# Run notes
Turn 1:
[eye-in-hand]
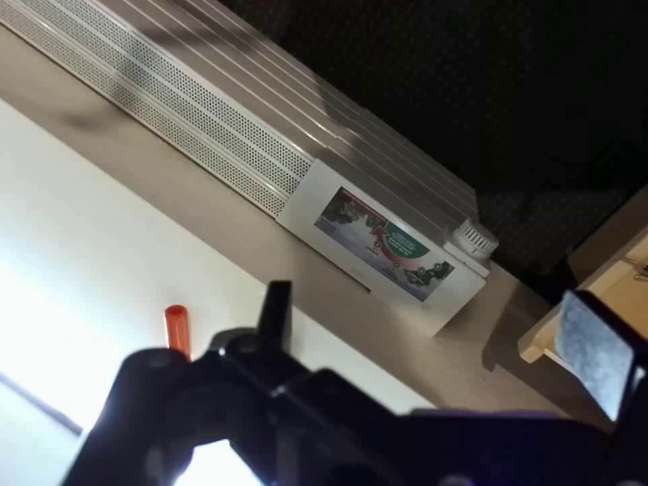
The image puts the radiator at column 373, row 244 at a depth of 73.8 cm.
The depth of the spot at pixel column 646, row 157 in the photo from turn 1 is 114.2 cm.
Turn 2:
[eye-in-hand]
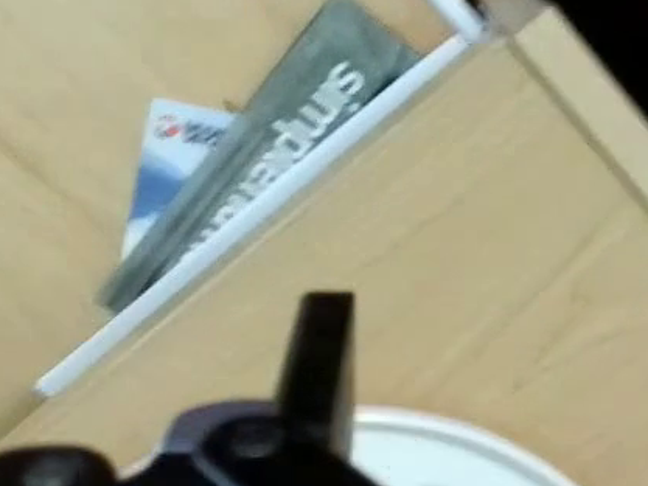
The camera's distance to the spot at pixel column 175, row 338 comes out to 42.2 cm.
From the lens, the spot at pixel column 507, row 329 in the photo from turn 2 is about 42.4 cm away.
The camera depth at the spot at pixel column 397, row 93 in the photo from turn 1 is 123.0 cm.
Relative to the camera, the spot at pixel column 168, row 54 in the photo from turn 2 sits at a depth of 41.6 cm.
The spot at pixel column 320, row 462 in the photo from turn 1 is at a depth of 9.8 cm.
